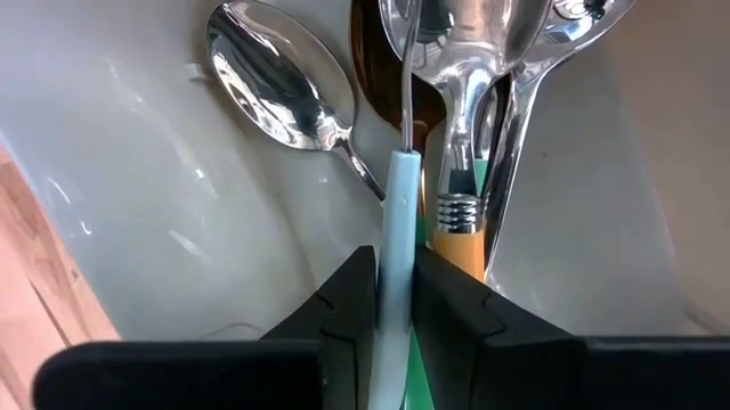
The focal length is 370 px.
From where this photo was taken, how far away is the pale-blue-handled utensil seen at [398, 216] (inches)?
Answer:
3.8 in
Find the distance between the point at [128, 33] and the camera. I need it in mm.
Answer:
133 mm
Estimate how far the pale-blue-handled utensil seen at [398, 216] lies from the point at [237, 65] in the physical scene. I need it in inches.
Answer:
2.9 in
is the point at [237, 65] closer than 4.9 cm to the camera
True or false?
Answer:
false
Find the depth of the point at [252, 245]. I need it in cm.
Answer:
14.7 cm
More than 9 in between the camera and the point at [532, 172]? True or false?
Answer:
false
